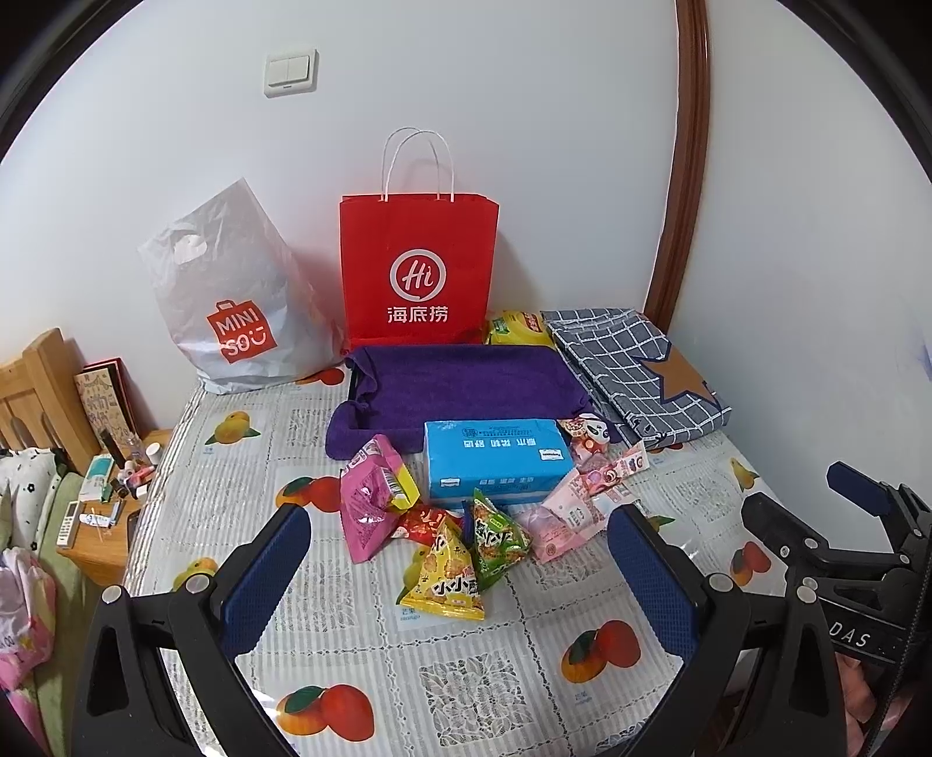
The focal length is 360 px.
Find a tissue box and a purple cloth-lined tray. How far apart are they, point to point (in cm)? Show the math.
Tissue box: at (516, 461), depth ~ 36.2 cm
Purple cloth-lined tray: at (406, 387), depth ~ 54.2 cm
Gap in the image plane ~ 16.3 cm
Depth gap = 54.2 - 36.2 = 18.0 cm
Total distance = sqrt(gap in the image plane**2 + depth gap**2) = sqrt(16.3**2 + 18.0**2) = 24.3 cm
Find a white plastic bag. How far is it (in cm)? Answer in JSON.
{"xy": [237, 306], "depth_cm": 41.4}
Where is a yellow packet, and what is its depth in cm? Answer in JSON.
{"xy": [448, 587], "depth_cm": 26.7}
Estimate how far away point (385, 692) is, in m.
0.215
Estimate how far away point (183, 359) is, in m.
0.588
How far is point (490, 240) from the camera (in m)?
0.491
